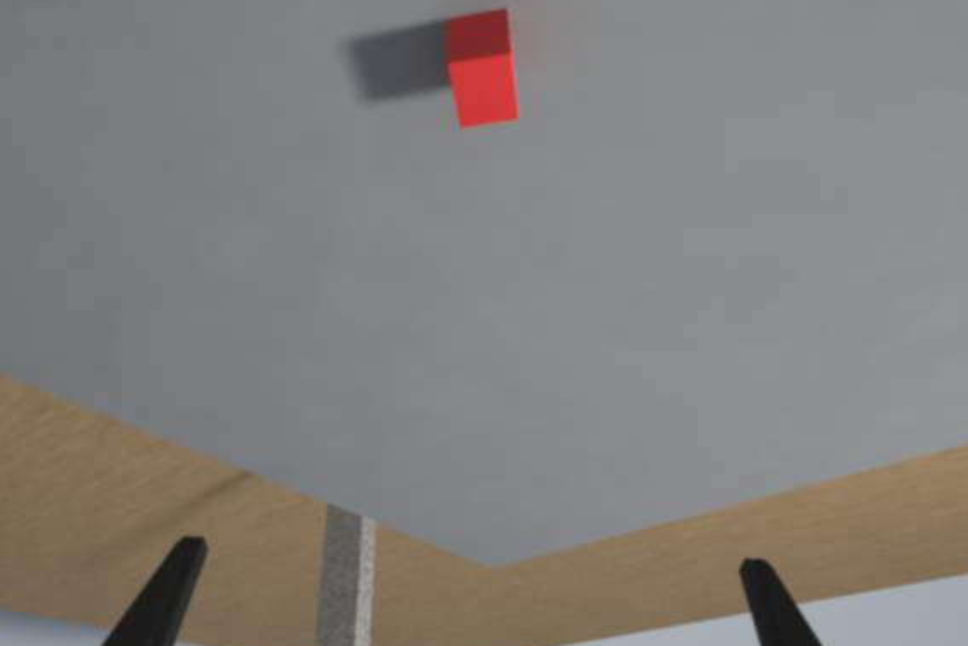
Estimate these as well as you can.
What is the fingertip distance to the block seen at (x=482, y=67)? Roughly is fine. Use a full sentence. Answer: The block seen at (x=482, y=67) is located 24 cm from the end effector's fingertips.
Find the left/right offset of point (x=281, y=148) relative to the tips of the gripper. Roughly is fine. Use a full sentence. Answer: In the left-right direction, point (x=281, y=148) is displaced from the claw by 11 cm to the left.
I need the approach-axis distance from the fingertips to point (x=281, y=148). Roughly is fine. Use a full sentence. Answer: Point (x=281, y=148) lies ahead of the gripper tips, along the gripper axis, by 29 cm.
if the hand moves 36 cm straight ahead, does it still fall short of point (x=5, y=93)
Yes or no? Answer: no
